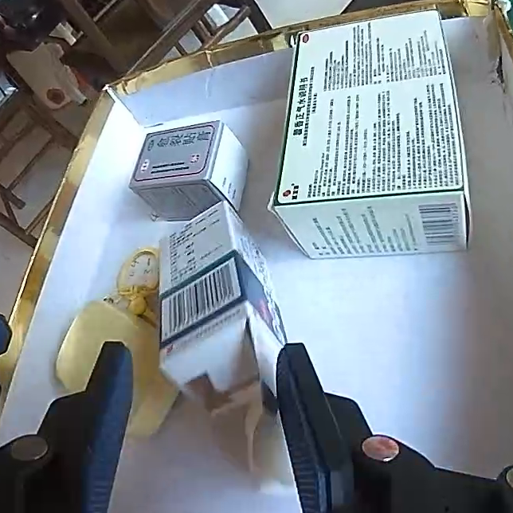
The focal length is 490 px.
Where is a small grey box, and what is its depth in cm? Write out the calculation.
Location: (193, 167)
Edge pixels: (130, 182), (247, 161)
Size in pixels = sqrt((247 - 130)^2 + (182 - 161)^2) = 119 px
True size: about 5.8 cm
Distance = focal length * true size / size in pixels = 490 * 5.8 / 119 = 23.9 cm
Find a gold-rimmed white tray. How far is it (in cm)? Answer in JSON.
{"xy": [455, 350], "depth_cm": 15.6}
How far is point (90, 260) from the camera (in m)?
0.27
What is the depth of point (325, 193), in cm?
16.9
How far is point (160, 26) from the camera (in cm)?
107.6
